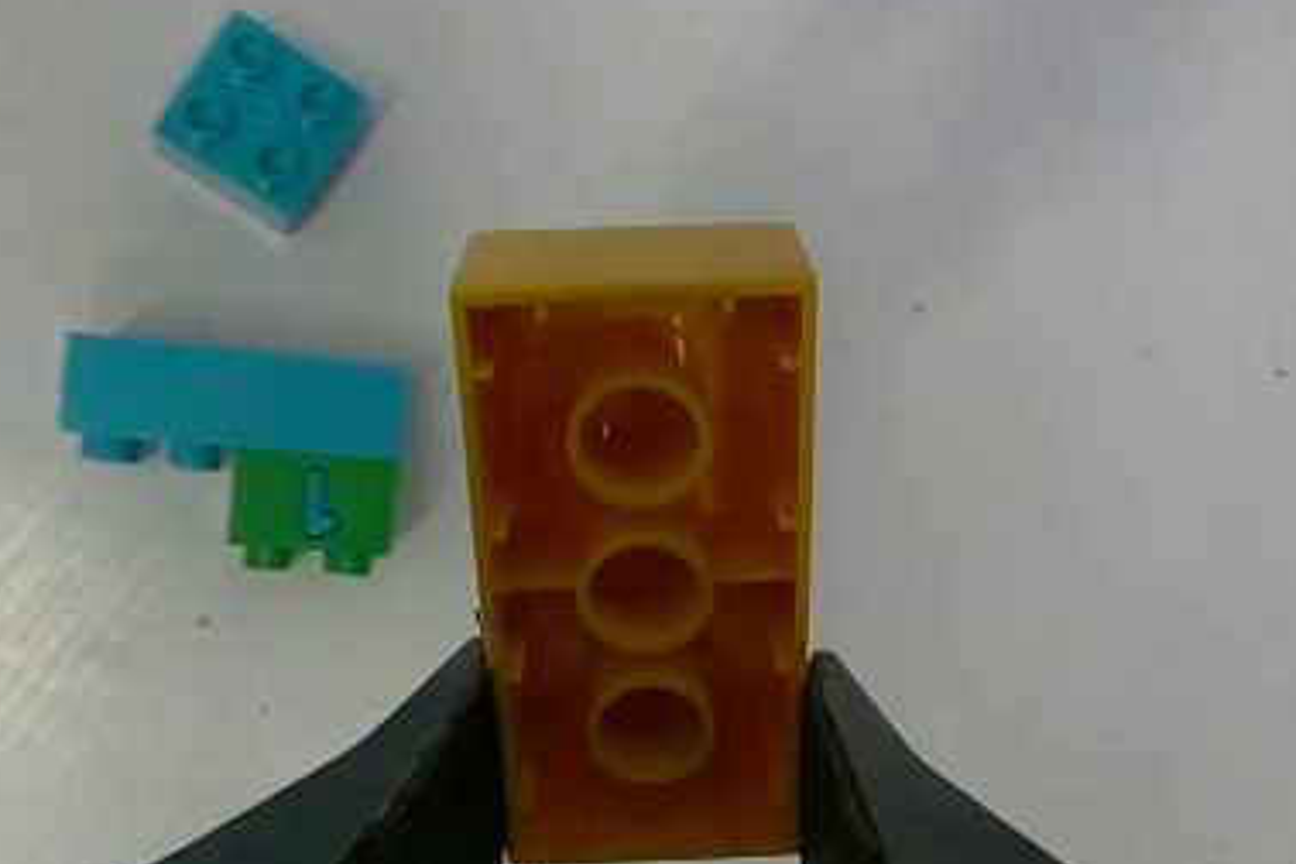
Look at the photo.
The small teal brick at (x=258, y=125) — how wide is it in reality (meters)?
0.034 meters.
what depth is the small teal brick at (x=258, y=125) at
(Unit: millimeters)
274 millimeters.
